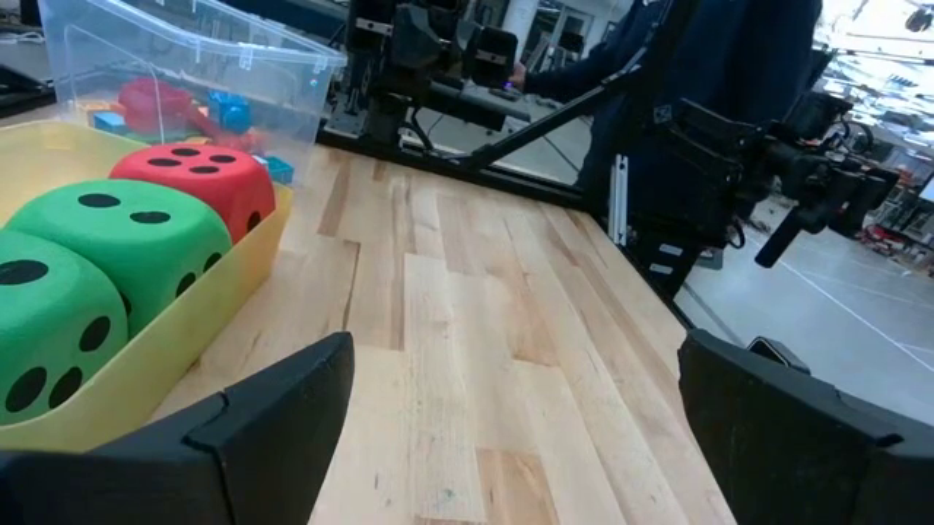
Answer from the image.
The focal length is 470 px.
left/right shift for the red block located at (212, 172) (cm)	left by 17
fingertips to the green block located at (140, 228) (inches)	8
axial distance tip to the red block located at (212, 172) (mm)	203
